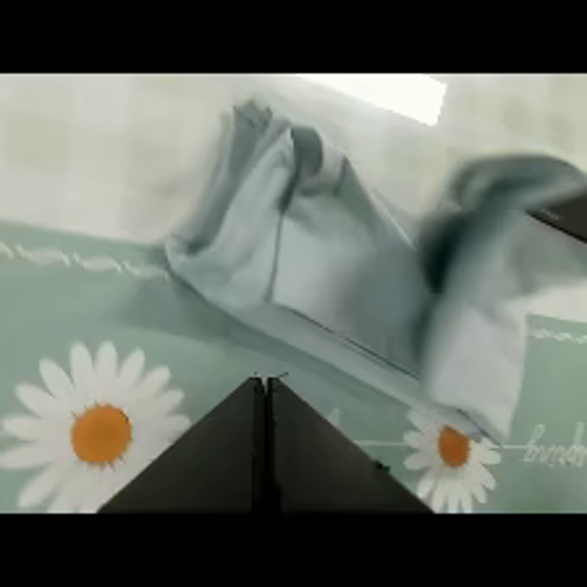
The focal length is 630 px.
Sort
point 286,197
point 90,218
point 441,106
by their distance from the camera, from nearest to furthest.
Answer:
point 90,218 < point 286,197 < point 441,106

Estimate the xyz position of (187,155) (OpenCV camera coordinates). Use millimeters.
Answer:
(-64, -110, 465)

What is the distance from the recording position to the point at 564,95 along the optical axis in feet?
2.413

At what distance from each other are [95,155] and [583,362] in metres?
0.540

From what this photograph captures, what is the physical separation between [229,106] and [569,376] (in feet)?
1.470

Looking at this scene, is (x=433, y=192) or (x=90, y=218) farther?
(x=433, y=192)

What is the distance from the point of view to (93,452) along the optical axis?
15.49 inches

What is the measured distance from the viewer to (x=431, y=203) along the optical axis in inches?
23.31

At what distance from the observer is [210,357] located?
1.470ft

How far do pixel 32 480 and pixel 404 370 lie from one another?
1.016 feet

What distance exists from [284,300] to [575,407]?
14.40 inches

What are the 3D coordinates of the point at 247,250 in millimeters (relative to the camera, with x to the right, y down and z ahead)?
(-20, -41, 479)

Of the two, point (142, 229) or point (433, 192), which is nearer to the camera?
point (142, 229)

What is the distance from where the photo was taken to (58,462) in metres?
0.382

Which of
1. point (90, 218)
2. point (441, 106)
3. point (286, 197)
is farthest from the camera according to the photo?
point (441, 106)

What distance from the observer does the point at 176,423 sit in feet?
1.395

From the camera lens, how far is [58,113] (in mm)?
420

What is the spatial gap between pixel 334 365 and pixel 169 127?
0.222m

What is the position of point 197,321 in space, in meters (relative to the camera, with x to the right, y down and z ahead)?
(-0.054, 0.012, 0.448)

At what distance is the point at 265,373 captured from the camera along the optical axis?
470 mm

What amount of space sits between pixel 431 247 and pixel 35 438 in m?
0.376

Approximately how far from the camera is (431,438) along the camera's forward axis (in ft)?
1.786

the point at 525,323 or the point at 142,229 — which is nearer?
the point at 142,229
